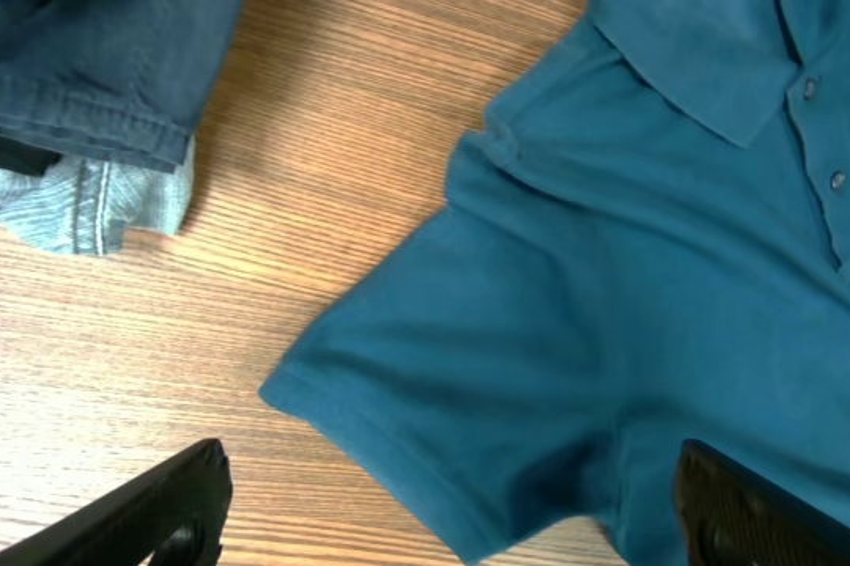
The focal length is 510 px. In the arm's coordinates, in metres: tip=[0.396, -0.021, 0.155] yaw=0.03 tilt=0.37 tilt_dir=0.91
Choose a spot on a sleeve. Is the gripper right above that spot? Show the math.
Sleeve: at (439, 371)
Spot straight below the gripper: (374, 295)
Offset right in the image ≈ 0.034 m
Offset up in the image ≈ -0.043 m
Image right, in the arm's axes = (cos(yaw), sin(yaw)) = (cos(0.03), sin(0.03)) = (1.000, 0.030)
Image up, in the arm's axes = (-sin(yaw), cos(yaw)) = (-0.030, 1.000)
Move = offset right × image right + offset up × image up = 0.034 × (1.000, 0.030) + (-0.043) × (-0.030, 1.000) = (0.035, -0.042) m
New position = tip + move = (0.396, -0.021) + (0.035, -0.042) = (0.431, -0.063) m
Length of the move = √(0.035² + (-0.042)²) = 0.055 m
Lined up (within 0.02 m)? 0.055 ≥ 0.02, so no
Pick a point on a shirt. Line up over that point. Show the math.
Shirt: at (672, 282)
Spot straight below the gripper: (374, 295)
Offset right in the image ≈ 0.170 m
Offset up in the image ≈ 0.000 m
Image right, in the arm's axes = (cos(yaw), sin(yaw)) = (cos(0.03), sin(0.03)) = (1.000, 0.030)
Image up, in the arm's axes = (-sin(yaw), cos(yaw)) = (-0.030, 1.000)
Move = offset right × image right + offset up × image up = 0.170 × (1.000, 0.030) + 0.000 × (-0.030, 1.000) = (0.170, 0.005) m
New position = tip + move = (0.396, -0.021) + (0.170, 0.005) = (0.566, -0.016) m
Length of the move = √(0.170² + 0.005²) = 0.170 m
Already lined up (within 0.02 m)? 0.170 ≥ 0.02, so no
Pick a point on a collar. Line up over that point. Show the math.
Collar: at (701, 46)
Spot straight below the gripper: (374, 295)
Offset right in the image ≈ 0.173 m
Offset up in the image ≈ 0.127 m
Image right, in the arm's axes = (cos(yaw), sin(yaw)) = (cos(0.03), sin(0.03)) = (1.000, 0.030)
Image up, in the arm's axes = (-sin(yaw), cos(yaw)) = (-0.030, 1.000)
Move = offset right × image right + offset up × image up = 0.173 × (1.000, 0.030) + 0.127 × (-0.030, 1.000) = (0.169, 0.132) m
New position = tip + move = (0.396, -0.021) + (0.169, 0.132) = (0.565, 0.111) m
Length of the move = √(0.169² + 0.132²) = 0.214 m
Already lined up (within 0.02 m)? 0.214 ≥ 0.02, so no
